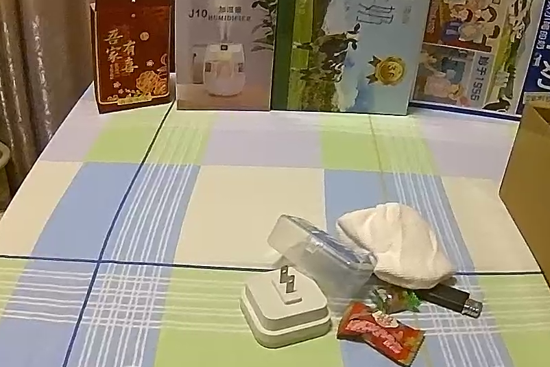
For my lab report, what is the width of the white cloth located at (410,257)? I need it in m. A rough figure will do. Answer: 0.09 m.
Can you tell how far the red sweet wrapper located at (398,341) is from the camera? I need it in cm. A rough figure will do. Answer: 41 cm.
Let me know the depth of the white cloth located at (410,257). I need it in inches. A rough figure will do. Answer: 18 in.
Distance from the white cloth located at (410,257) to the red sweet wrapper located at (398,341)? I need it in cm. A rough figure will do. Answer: 8 cm.
